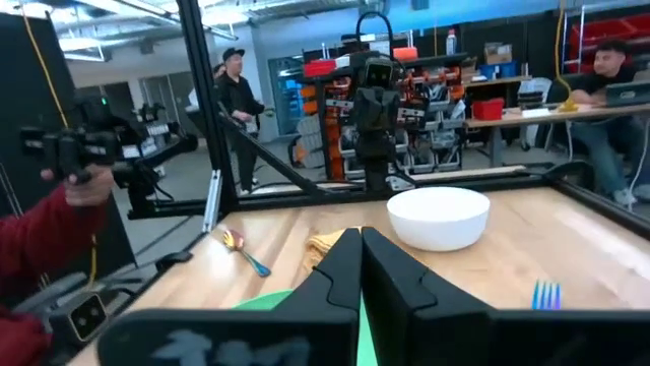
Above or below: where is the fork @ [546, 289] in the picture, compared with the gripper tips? Below
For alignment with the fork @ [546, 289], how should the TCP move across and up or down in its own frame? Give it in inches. right 9.2, down 7.2
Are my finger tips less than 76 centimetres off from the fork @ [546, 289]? Yes
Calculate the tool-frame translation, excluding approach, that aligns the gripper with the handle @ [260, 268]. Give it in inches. left 4.5, down 9.7
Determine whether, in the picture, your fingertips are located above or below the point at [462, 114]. Below
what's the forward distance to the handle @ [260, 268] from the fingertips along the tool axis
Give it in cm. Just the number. 33.3
